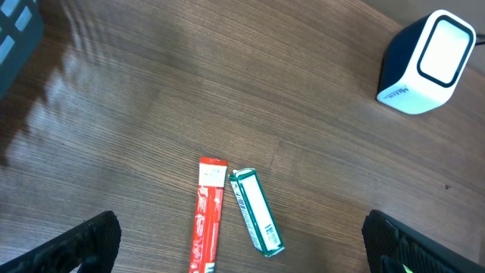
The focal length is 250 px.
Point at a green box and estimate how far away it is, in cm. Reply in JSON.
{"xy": [263, 230], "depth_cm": 26.8}
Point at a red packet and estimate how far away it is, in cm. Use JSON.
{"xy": [213, 167], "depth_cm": 28.9}
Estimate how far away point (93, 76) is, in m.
0.27
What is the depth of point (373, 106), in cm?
38.1
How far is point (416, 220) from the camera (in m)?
0.37
